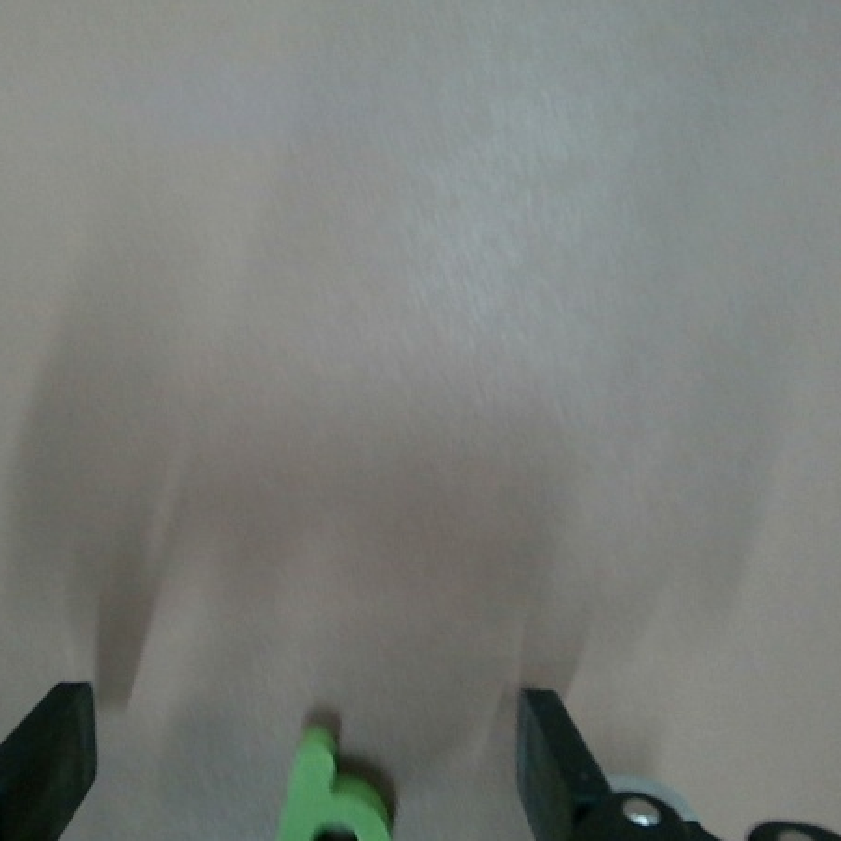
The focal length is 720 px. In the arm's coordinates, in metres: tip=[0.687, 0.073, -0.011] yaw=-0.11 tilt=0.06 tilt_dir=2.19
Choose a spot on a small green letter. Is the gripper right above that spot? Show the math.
Small green letter: at (335, 834)
Where the gripper would land: (308, 723)
Offset right in the image ≈ 0.006 m
Offset up in the image ≈ -0.021 m
Image right, in the arm's axes = (cos(yaw), sin(yaw)) = (cos(-0.11), sin(-0.11)) = (0.994, -0.110)
Image up, in the arm's axes = (-sin(yaw), cos(yaw)) = (0.110, 0.994)
Move = offset right × image right + offset up × image up = 0.006 × (0.994, -0.110) + (-0.021) × (0.110, 0.994) = (0.004, -0.022) m
Goal = tip + move = (0.687, 0.073) + (0.004, -0.022) = (0.691, 0.051) m
Length of the move = √(0.004² + (-0.022)²) = 0.022 m
Lined up (within 0.02 m)? 0.022 ≥ 0.02, so no
